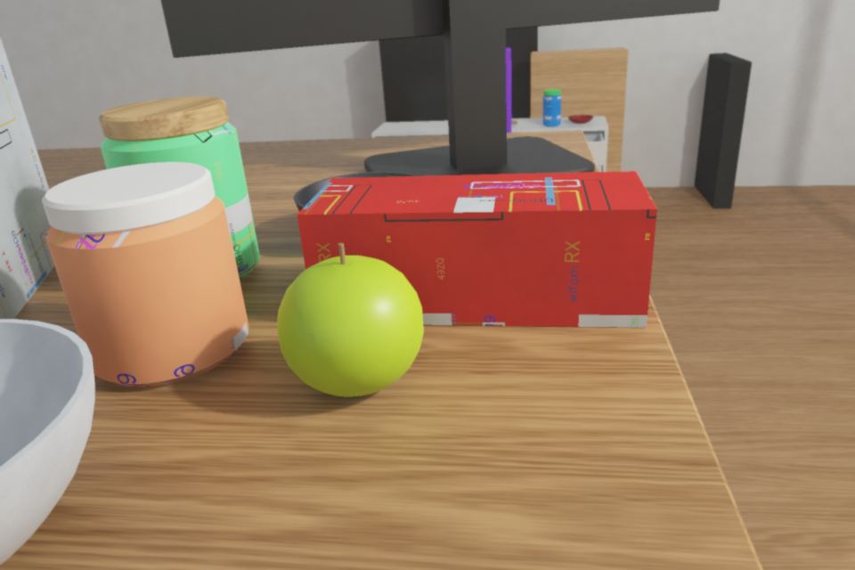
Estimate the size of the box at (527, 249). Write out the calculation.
True size ≈ 19.6 cm
Edges: (303, 249), (653, 249)
Size in pixels = 653 - 303 = 350 px
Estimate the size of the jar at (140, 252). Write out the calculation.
True size ≈ 12.2 cm
Edges: (123, 167), (168, 383)
Size in pixels = √((168 - 123)² + (383 - 167)²) = 221 px
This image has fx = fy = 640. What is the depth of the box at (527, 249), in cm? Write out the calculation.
Depth = focal length · true size / size in pixels = 640 · 19.6 / 350 = 35.8 cm
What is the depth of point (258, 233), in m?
0.555
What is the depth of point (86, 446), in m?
0.300
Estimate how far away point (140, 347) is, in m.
0.327
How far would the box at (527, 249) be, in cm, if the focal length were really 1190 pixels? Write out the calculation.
Depth = focal length · true size / size in pixels = 1190 · 19.6 / 350 = 66.6 cm
